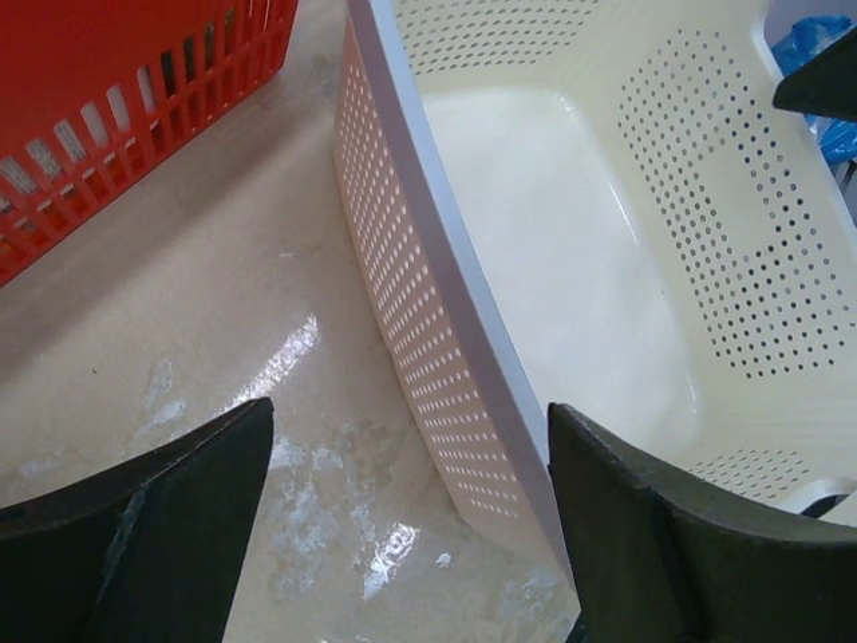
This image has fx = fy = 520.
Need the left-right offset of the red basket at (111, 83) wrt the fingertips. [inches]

5.7in left.

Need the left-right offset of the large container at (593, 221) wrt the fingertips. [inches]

5.8in right.

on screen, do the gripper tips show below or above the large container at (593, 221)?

Below.

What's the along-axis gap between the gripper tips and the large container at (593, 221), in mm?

287mm.

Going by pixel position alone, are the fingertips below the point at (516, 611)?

No.

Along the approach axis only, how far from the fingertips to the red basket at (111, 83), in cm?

17.1cm.

